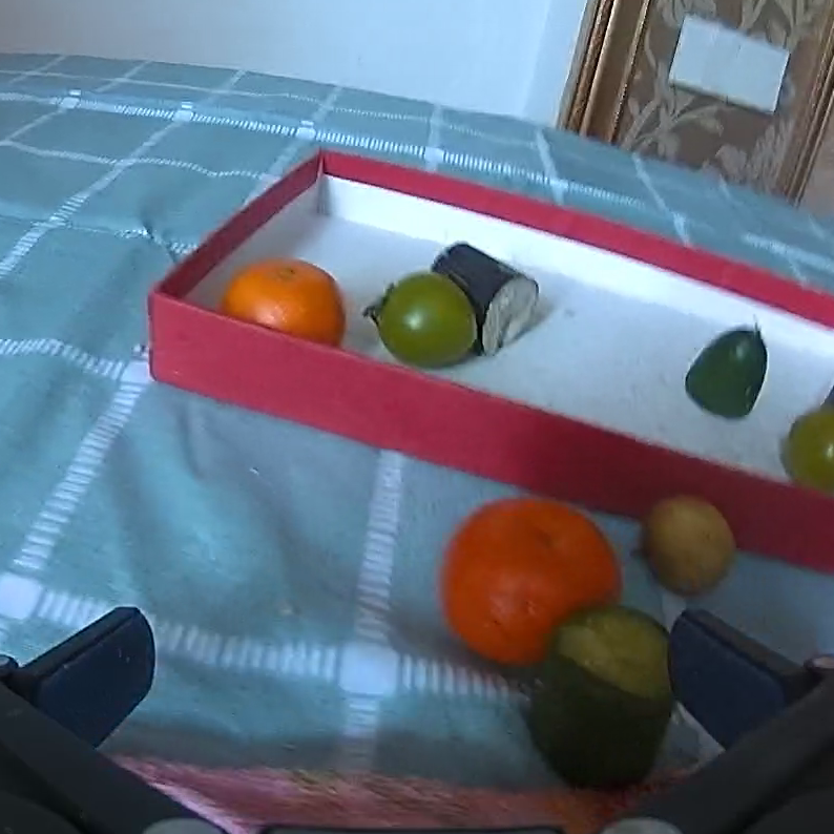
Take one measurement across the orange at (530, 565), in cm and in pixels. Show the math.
Real size ≈ 4.3 cm
Endpoints: (450, 632), (589, 518)
Size in the image = √((589 − 450)² + (632 − 518)²) = 180 px
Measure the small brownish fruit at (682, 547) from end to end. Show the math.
Real size ≈ 2.6 cm
Endpoints: (654, 576), (719, 511)
Size in the image = √((719 − 654)² + (576 − 511)²) = 92 px
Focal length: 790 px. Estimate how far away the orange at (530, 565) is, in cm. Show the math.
Depth = focal length × real size / size in the image = 790 × 4.3 / 180 = 18.9 cm
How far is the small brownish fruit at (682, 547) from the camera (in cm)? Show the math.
Depth = focal length × real size / size in the image = 790 × 2.6 / 92 = 22.3 cm
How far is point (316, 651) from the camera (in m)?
0.180
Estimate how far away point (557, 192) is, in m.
0.508
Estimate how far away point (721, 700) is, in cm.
11.2
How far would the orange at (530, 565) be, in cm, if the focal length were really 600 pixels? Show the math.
Depth = focal length × real size / size in the image = 600 × 4.3 / 180 = 14.3 cm
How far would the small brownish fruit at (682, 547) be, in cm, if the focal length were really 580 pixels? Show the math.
Depth = focal length × real size / size in the image = 580 × 2.6 / 92 = 16.4 cm
